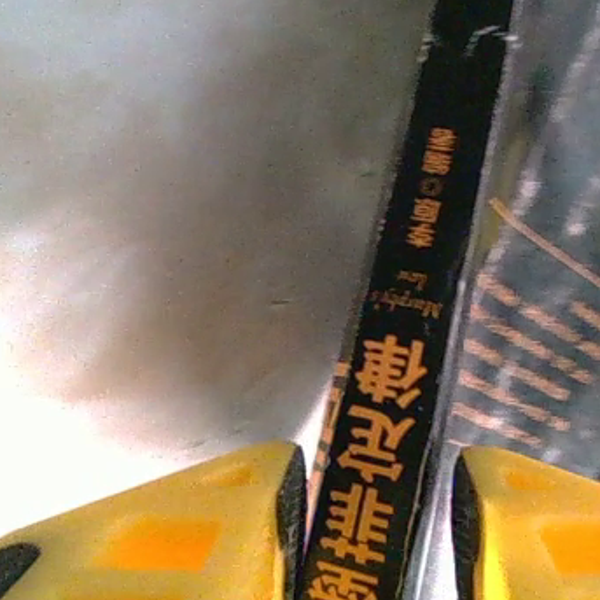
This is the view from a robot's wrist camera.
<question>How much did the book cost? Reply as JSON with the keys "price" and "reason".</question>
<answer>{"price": null, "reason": "The photo doesn't show what was paid for it, so I can't tell."}</answer>
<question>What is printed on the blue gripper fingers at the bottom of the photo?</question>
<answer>The gripper fingers are yellow with orange patches and dark tips, not blue.</answer>
<question>What's the forward offset of the glossy black book located at (x=431, y=238) from the fingertips along the tool axis? A rough figure will do. Reply in plain English.</question>
<answer>That'd be 2 centimetres.</answer>
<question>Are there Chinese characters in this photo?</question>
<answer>Yes, there are Chinese characters printed along the spine of the book.</answer>
<question>Which way should you move, and how far in each direction, so you point directly at the glossy black book located at (x=431, y=238)? A rough figure will do. Reply in plain English.</question>
<answer>Correction is 1 centimetre to the right and 3 centimetres up.</answer>
